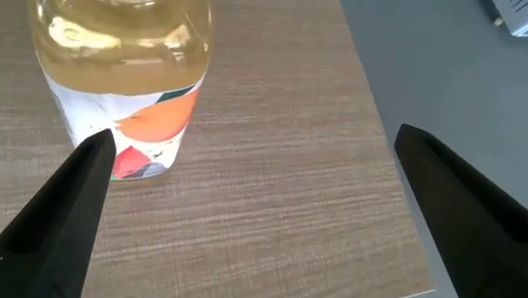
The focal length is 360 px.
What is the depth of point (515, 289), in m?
0.07
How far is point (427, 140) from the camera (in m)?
0.10
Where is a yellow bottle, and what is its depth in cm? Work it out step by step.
Location: (121, 21)
Endpoints: (42, 68), (206, 68)
Apparent size = 206 - 42 = 164 px
Physical size ≈ 5.6 cm
Distance from the camera = focal length × physical size / apparent size = 360 × 5.6 / 164 = 12.3 cm
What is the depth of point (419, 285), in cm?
26.4
